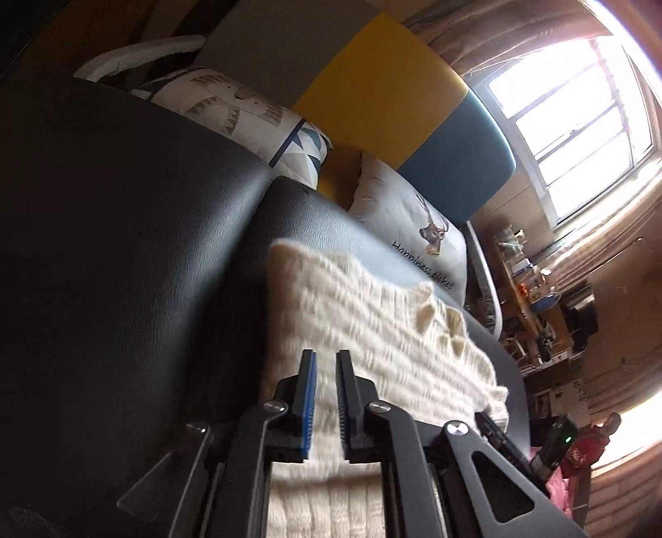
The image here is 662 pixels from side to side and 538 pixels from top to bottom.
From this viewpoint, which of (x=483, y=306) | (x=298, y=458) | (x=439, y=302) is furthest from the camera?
(x=483, y=306)

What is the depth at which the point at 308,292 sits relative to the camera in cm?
16.8

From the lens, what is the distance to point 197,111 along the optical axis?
1.221ft

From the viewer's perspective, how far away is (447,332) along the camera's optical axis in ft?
1.050

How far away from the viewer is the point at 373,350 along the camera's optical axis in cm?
19.1

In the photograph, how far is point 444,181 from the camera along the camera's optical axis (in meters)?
0.762

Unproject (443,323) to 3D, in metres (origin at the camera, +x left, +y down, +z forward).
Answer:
(-0.165, 0.048, 0.326)

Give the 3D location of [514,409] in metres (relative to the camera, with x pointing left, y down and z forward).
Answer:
(-0.484, 0.305, 0.463)

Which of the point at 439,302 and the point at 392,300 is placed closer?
the point at 392,300

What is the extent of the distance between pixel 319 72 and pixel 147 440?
0.818 metres

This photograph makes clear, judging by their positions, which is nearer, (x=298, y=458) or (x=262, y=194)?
(x=298, y=458)

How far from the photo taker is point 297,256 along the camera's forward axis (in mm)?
171

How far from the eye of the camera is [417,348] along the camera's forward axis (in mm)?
226

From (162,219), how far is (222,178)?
3.17 inches

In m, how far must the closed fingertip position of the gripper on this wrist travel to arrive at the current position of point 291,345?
0.029

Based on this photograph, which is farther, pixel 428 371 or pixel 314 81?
pixel 314 81

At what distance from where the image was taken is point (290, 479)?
11.5cm

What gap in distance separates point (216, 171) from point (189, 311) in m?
0.146

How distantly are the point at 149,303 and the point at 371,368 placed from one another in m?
0.163

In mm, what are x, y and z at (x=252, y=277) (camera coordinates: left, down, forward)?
(57, -9, 195)

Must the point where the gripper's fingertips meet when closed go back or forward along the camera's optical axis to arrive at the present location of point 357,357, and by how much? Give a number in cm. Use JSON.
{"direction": "forward", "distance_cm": 5.0}

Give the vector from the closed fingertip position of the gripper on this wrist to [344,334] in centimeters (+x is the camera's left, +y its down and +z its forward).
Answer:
(-1.4, -0.3, 4.7)

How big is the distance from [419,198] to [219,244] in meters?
0.667

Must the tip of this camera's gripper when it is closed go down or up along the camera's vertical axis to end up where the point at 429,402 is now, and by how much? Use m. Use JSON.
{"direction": "down", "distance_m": 0.070}

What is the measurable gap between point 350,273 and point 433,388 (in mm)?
139

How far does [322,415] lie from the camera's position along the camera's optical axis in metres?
0.145

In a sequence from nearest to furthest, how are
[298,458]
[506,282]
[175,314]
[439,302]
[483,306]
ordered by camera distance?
[298,458], [175,314], [439,302], [483,306], [506,282]
